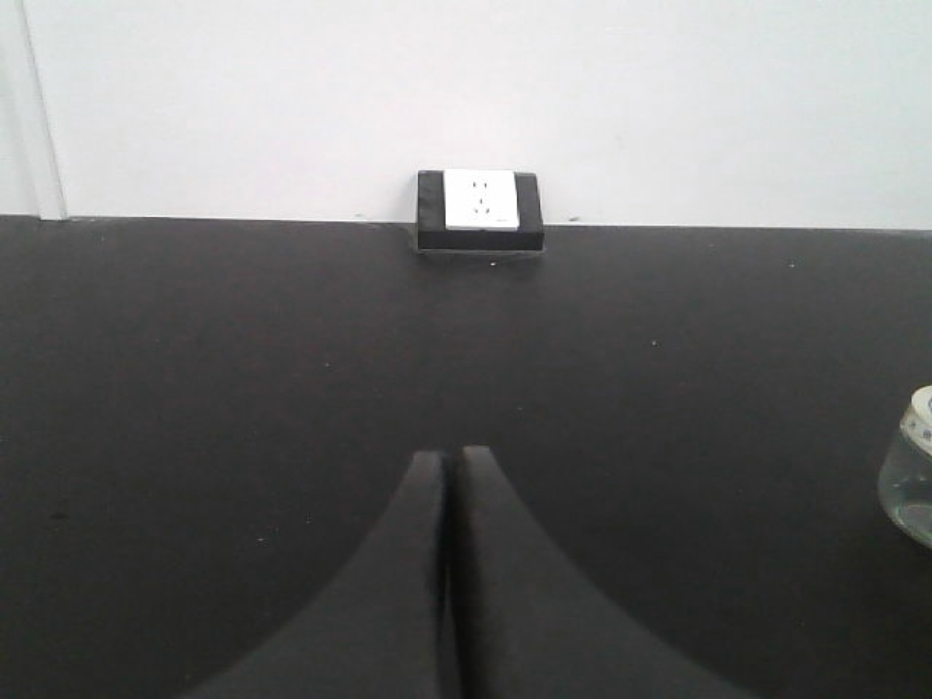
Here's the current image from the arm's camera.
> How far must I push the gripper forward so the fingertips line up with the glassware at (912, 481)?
25.5 centimeters
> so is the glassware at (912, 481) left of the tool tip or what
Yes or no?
No
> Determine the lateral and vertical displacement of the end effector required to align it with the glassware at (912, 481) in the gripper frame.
Right by 27.7 centimeters and down by 17.5 centimeters
